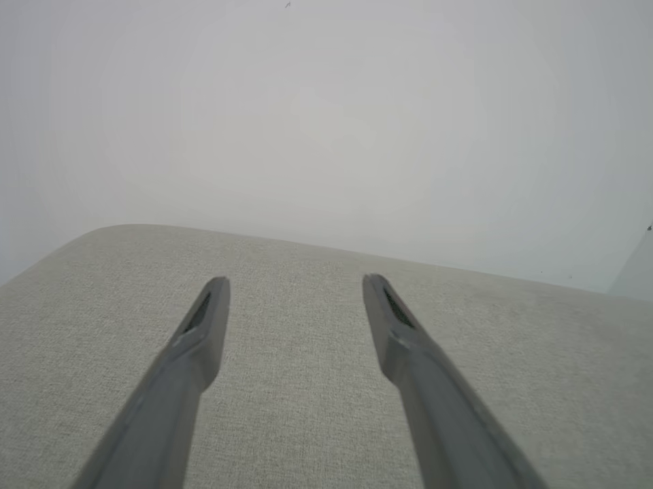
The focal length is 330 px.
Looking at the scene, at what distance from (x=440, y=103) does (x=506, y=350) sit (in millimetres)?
384

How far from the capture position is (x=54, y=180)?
0.563m

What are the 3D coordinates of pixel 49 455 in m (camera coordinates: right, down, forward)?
(-0.172, 0.133, 0.190)

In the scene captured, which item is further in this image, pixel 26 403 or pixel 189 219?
pixel 189 219

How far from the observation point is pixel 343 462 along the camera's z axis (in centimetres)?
21.9

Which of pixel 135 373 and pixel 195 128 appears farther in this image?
pixel 195 128

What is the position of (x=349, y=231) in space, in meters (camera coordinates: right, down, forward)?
(0.042, -0.025, 0.629)

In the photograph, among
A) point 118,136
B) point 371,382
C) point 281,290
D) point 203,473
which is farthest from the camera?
point 118,136

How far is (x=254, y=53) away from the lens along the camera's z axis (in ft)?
1.583

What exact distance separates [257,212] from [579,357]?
0.489m

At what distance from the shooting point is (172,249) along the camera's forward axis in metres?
0.423

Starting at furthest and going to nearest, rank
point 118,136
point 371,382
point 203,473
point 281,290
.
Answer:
point 118,136
point 281,290
point 371,382
point 203,473

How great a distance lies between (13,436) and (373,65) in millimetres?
571

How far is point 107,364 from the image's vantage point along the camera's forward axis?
0.823 feet

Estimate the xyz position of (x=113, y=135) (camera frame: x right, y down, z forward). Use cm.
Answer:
(-36.1, -18.6, 53.0)

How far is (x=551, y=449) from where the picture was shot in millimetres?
241

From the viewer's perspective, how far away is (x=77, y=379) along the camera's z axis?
9.26 inches

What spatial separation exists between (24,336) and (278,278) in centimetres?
24.1

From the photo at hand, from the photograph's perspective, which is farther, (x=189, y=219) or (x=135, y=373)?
(x=189, y=219)

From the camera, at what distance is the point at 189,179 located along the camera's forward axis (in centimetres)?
57.5

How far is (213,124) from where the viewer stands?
0.531 metres

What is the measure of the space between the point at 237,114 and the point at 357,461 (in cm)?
49.5

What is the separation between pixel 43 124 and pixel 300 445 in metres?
0.646
